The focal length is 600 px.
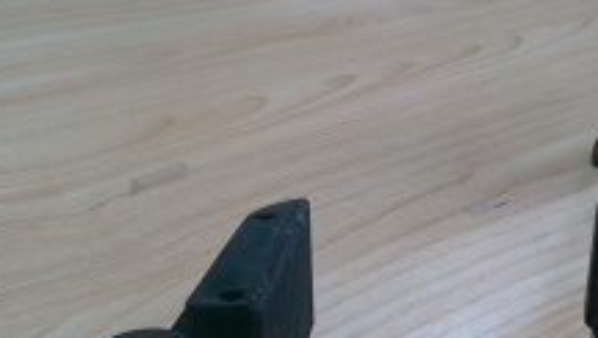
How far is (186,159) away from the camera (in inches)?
9.86

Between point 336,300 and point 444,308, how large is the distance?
0.112 ft

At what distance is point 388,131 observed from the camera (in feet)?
0.876

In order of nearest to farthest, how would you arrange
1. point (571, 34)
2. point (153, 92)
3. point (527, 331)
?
point (527, 331), point (153, 92), point (571, 34)

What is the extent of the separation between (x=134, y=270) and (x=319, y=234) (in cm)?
6.2

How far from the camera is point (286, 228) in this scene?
9.1 centimetres

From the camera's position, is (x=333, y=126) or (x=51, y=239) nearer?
(x=51, y=239)

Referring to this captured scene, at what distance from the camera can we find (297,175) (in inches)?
9.48

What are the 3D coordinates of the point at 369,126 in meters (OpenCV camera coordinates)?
(0.032, -0.019, 0.270)

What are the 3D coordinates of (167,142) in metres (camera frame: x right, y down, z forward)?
(-0.053, -0.010, 0.260)

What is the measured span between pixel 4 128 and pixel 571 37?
12.05 inches

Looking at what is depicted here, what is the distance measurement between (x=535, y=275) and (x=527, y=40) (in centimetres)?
20.0

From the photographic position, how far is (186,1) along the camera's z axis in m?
0.382

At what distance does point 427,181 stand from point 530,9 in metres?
0.214

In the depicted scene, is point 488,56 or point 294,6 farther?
point 294,6

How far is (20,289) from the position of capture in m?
0.195

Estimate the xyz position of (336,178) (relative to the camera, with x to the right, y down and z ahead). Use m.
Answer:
(0.015, 0.004, 0.239)

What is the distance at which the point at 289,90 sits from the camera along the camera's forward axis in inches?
11.63

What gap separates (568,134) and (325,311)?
0.154m

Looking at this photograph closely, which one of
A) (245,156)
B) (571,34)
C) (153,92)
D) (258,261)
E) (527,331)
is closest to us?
(258,261)

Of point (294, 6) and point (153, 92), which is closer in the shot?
point (153, 92)

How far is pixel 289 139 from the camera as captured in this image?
262 mm

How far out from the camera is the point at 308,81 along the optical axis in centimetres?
30.2
